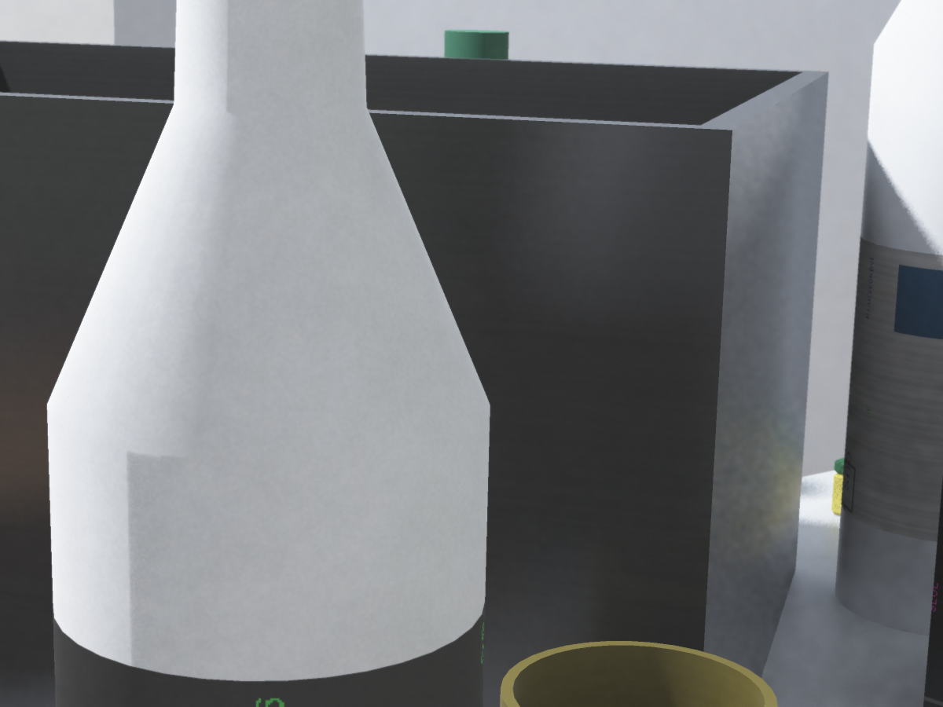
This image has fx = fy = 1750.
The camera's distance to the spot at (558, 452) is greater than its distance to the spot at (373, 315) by 204 mm.
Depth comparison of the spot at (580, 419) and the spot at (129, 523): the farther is the spot at (580, 419).
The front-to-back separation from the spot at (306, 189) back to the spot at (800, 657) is 404 mm.
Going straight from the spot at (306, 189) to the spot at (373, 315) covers 23 mm.
